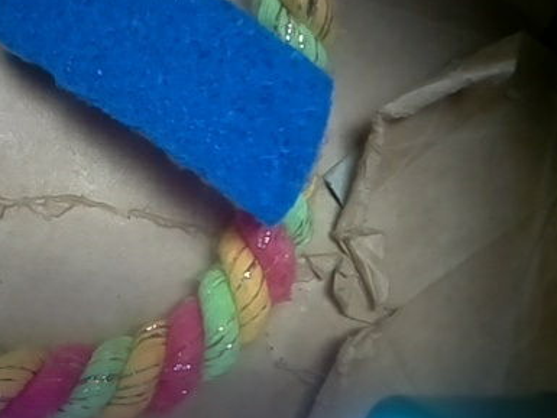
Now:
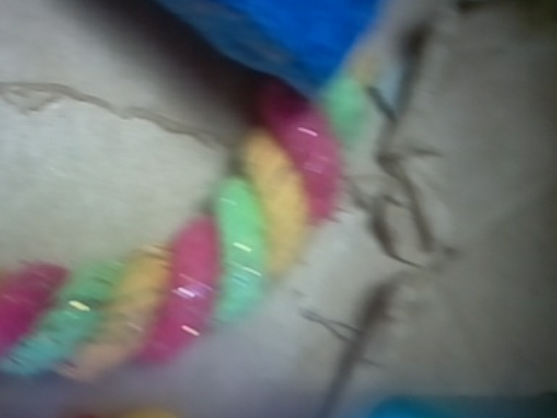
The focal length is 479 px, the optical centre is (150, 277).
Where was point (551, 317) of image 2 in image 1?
[480, 355]
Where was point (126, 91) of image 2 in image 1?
[128, 198]
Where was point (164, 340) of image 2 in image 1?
[166, 399]
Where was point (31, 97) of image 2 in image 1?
[52, 207]
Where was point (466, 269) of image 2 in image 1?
[405, 322]
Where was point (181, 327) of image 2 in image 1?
[178, 390]
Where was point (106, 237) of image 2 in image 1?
[117, 314]
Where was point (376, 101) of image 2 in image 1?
[329, 190]
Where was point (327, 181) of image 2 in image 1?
[285, 273]
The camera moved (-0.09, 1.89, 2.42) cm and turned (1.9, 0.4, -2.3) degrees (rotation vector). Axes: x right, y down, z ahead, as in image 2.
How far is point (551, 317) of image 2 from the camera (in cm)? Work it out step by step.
Match in image 1: (480, 355)
Lens distortion: too large to triangulate
Depth by eye ≈ 9.2 cm
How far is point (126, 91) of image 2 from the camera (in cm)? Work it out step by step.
Match in image 1: (128, 198)
Lens distortion: small
Corrected for the turn = (128, 198) rotated by (-1.9, -0.4, 2.3) degrees = (128, 213)
Shift in y = 213 - 91 = 122 px
Pixels from centre = 213 - 277 = -64 px
Depth = (focal length * move down - pixels from centre * move ahead) / shift = (479 * 1.89 - (-64) * 2.42) / 122 = (905.31 - (-154.88)) / 122 = 1060.19 / 122 = 8.7 cm
